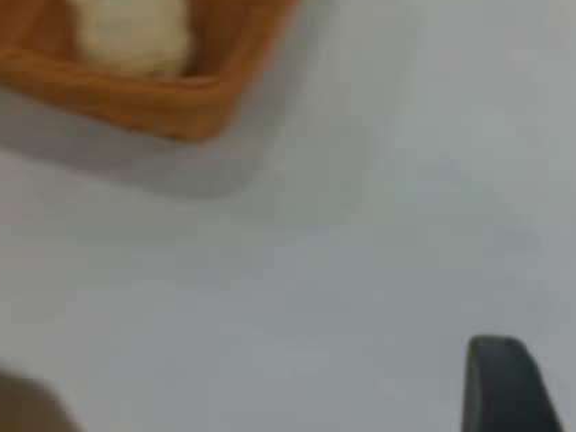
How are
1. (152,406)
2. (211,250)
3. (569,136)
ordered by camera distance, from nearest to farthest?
(152,406), (211,250), (569,136)

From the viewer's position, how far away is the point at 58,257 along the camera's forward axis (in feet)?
1.472

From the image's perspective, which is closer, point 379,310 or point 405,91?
point 379,310

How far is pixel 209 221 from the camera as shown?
464 millimetres

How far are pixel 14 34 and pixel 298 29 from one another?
0.572 ft

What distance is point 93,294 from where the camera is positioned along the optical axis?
440 millimetres

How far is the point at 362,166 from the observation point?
487mm

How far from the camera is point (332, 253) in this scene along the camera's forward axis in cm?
45.9

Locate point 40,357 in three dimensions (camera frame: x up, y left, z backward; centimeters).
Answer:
(-7.0, 12.3, -42.3)

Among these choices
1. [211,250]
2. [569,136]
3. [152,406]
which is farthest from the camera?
[569,136]

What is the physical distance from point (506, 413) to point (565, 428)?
0.349 meters

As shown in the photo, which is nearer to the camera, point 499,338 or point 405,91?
point 499,338

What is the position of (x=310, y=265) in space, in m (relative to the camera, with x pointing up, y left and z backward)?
(-0.027, -0.012, -0.454)

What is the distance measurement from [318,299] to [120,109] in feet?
0.470

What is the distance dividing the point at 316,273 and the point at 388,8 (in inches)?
7.89

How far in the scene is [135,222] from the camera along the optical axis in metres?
0.461

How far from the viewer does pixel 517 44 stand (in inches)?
21.22

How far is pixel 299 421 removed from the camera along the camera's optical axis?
0.414 meters

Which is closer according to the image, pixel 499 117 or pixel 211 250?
pixel 211 250

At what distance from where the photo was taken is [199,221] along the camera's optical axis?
0.463 metres

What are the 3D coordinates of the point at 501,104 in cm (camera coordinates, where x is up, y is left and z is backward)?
(6.9, -13.2, -51.5)

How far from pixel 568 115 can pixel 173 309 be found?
26.9 cm

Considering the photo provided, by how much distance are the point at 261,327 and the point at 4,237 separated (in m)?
0.146
